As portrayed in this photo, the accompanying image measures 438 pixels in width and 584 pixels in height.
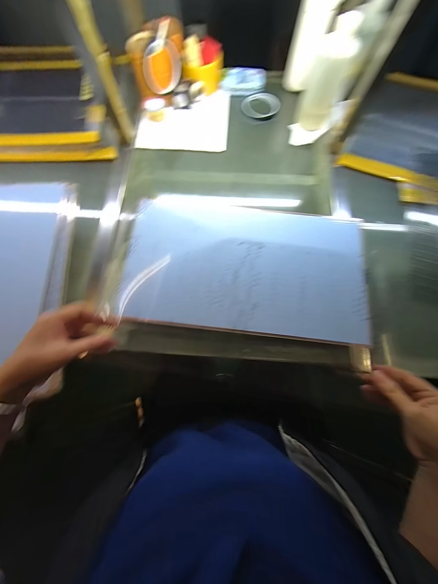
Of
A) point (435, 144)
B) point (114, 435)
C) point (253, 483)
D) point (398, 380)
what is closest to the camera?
point (253, 483)

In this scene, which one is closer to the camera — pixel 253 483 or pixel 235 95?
pixel 253 483

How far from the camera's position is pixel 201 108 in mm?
542

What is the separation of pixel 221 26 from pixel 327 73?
1295 millimetres

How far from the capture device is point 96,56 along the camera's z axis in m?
0.345

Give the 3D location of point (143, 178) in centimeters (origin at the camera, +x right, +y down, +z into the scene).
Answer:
(-17.3, -26.3, 46.7)

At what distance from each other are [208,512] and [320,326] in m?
0.301

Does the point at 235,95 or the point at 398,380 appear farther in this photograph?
the point at 235,95

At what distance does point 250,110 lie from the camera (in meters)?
0.533

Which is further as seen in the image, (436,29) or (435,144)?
(436,29)

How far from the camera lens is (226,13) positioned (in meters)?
1.109

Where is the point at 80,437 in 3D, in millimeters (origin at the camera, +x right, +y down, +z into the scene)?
(-307, 321, 447)

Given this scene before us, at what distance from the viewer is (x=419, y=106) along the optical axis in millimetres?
708

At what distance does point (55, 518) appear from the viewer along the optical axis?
0.386 metres

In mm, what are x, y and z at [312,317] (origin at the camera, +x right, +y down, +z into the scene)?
(174, 47, 378)

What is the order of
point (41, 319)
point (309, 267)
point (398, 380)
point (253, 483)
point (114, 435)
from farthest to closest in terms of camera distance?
point (114, 435) → point (309, 267) → point (398, 380) → point (41, 319) → point (253, 483)

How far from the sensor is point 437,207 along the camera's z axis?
46.1 centimetres

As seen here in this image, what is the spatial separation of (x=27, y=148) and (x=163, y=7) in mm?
1309

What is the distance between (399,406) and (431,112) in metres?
0.990

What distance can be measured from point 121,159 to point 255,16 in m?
1.342

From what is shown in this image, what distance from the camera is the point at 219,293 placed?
396mm

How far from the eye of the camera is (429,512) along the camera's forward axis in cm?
25.1

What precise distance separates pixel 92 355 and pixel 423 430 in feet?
1.982
